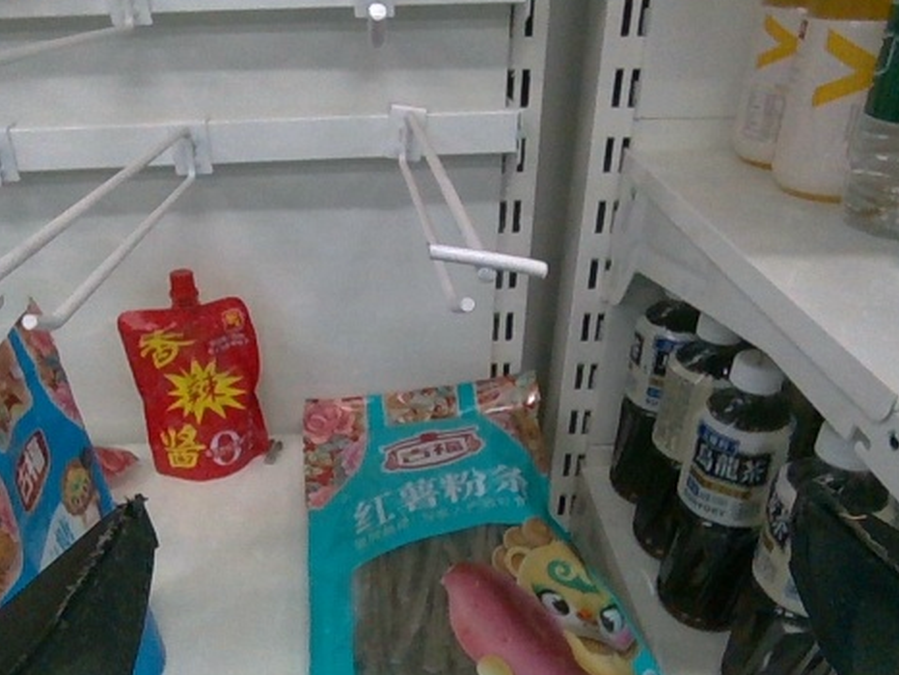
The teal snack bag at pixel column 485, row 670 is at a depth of 41.6cm.
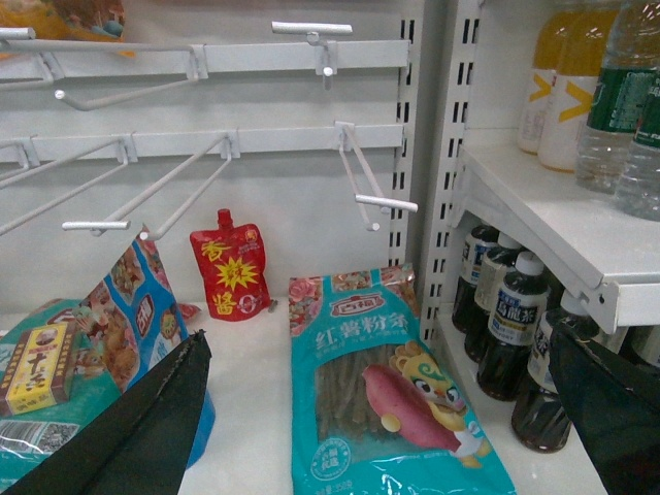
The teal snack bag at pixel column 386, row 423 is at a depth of 41.7cm.
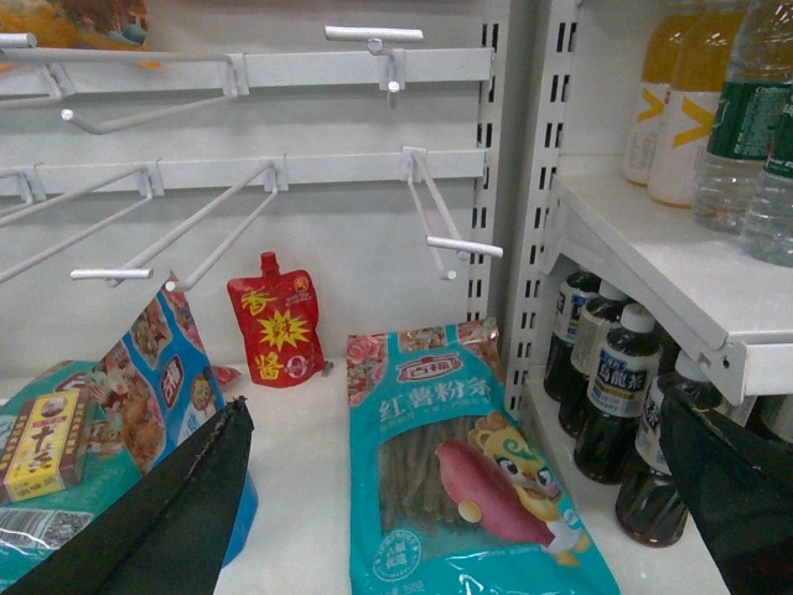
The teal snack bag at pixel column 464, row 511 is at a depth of 41.5cm.
